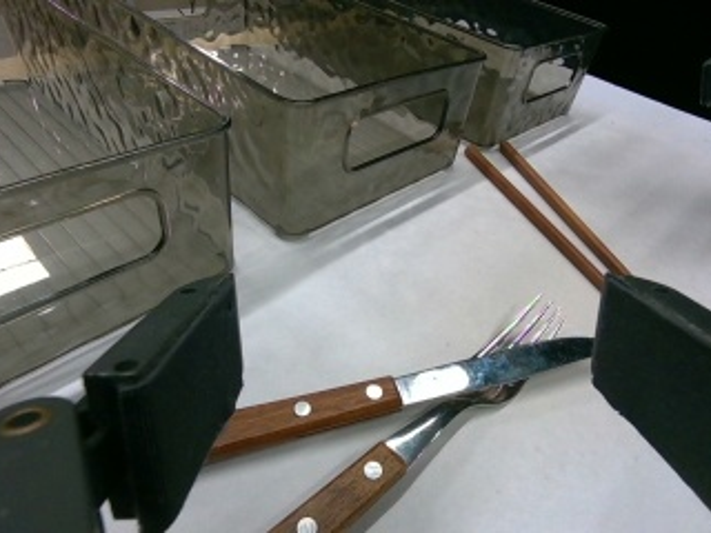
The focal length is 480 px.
Which lies at a shorter distance from the camera: the spot at x=487, y=145 or the spot at x=378, y=498? Use a full sentence. Checking the spot at x=487, y=145 against the spot at x=378, y=498, the one with less depth is the spot at x=378, y=498.
Taking 30 cm as the threshold, is the knife at x=398, y=391 beyond it from the camera? Reply YES or NO. NO
Camera-to-spot at x=632, y=212 range? Report lengths in cm. Tell me briefly. The spot at x=632, y=212 sits 32.3 cm from the camera.
Give me the direct distance from the spot at x=383, y=465 to the knife at x=398, y=391. Report lengths in cm. Use a full sentence. A string stretched from the spot at x=383, y=465 to the knife at x=398, y=391 would measure 3.1 cm.
does the spot at x=594, y=465 sit closer to the lens than the spot at x=456, y=92 does
Reply YES or NO. YES
Tell me the distance between the camera and the spot at x=512, y=438. Report lengths in cm. Use a full sentence. The distance from the camera to the spot at x=512, y=438 is 18.3 cm.
Range to the spot at x=383, y=465? Report lengths in cm. Use a full sentence. Looking through the camera, the spot at x=383, y=465 is about 16.0 cm away.
Let me check the distance from the spot at x=512, y=438 to the spot at x=632, y=212. Report lengths in cm. Use a full sentence. The spot at x=512, y=438 and the spot at x=632, y=212 are 21.8 cm apart.
